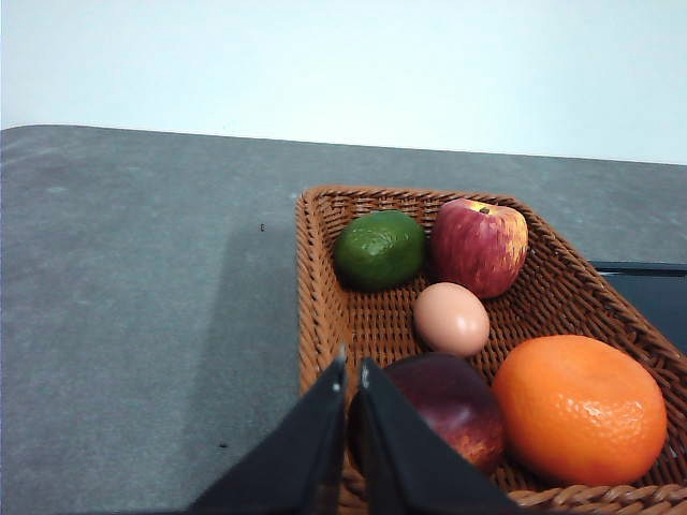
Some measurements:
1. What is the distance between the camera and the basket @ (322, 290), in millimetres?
286 millimetres
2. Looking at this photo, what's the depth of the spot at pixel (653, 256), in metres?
0.502 metres
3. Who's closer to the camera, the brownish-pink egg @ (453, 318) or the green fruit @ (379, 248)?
the brownish-pink egg
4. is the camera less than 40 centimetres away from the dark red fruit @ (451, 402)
yes
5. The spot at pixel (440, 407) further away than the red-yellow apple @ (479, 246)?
no
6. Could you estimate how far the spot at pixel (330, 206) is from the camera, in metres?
0.406 metres
